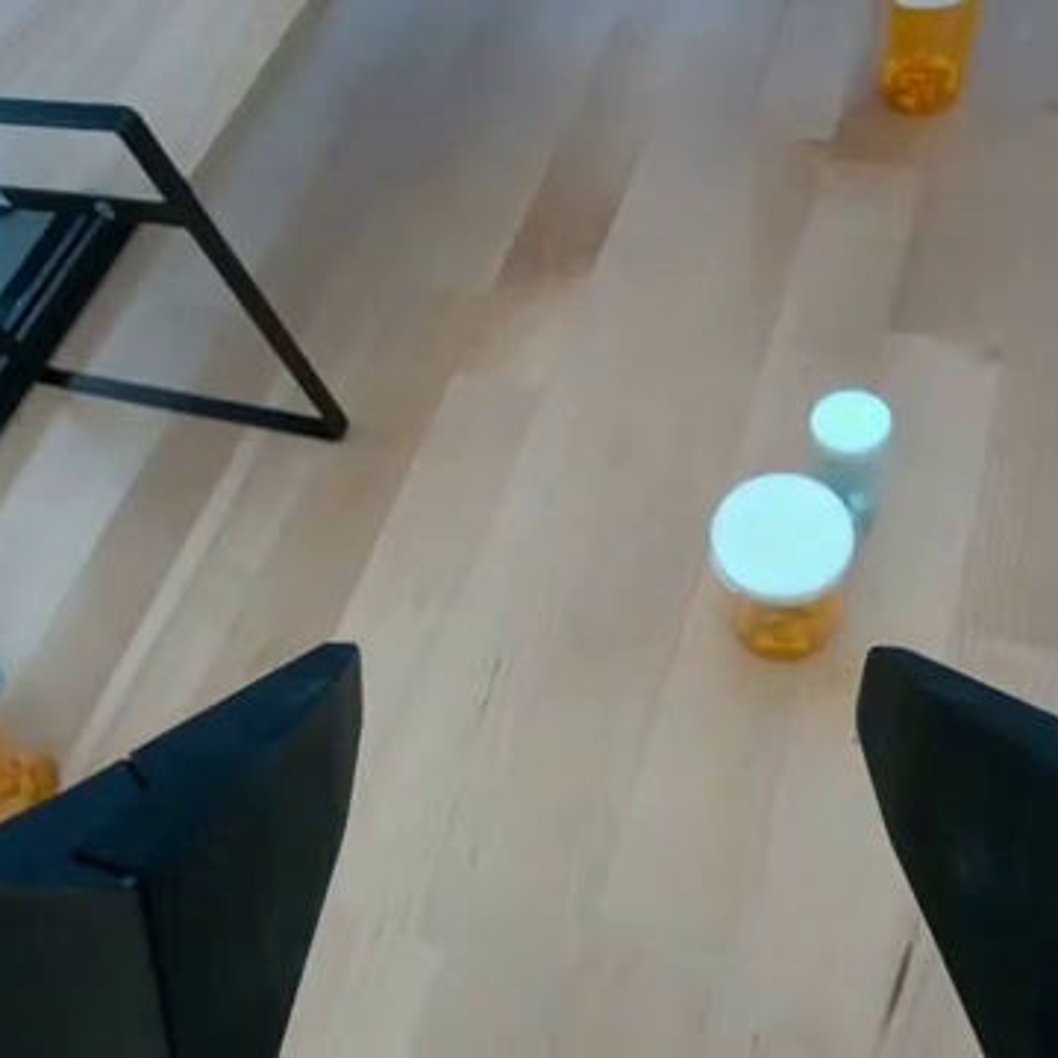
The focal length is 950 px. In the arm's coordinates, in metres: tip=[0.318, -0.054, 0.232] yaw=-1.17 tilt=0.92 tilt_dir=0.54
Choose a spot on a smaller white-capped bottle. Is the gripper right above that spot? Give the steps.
Smaller white-capped bottle: at (850, 421)
Going straight down, the gripper lands at: (689, 983)
Offset right in the picture ≈ 0.072 m
Offset up in the picture ≈ 0.165 m
Picture right, in the arm's axes = (cos(yaw), sin(yaw)) = (cos(-1.17), sin(-1.17)) = (0.390, -0.921)
Picture up, in the arm's axes = (-sin(yaw), cos(yaw)) = (0.921, 0.390)
Move = offset right × picture right + offset up × picture up = 0.072 × (0.390, -0.921) + 0.165 × (0.921, 0.390) = (0.180, -0.002) m
Target = tip + move = (0.318, -0.054) + (0.180, -0.002) = (0.498, -0.056) m
Length of the move = √(0.180² + (-0.002)²) = 0.180 m
Lined up (within 0.02 m)? 0.180 ≥ 0.02, so no
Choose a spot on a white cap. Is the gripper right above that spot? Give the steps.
White cap: at (786, 524)
Going straight down, the gripper lands at: (689, 983)
Offset right in the picture ≈ 0.045 m
Offset up in the picture ≈ 0.125 m
Picture right, in the arm's axes = (cos(yaw), sin(yaw)) = (cos(-1.17), sin(-1.17)) = (0.390, -0.921)
Picture up, in the arm's axes = (-sin(yaw), cos(yaw)) = (0.921, 0.390)
Move = offset right × picture right + offset up × picture up = 0.045 × (0.390, -0.921) + 0.125 × (0.921, 0.390) = (0.133, 0.007) m
Target = tip + move = (0.318, -0.054) + (0.133, 0.007) = (0.451, -0.047) m
Length of the move = √(0.133² + 0.007²) = 0.133 m
Lined up (within 0.02 m)? 0.133 ≥ 0.02, so no
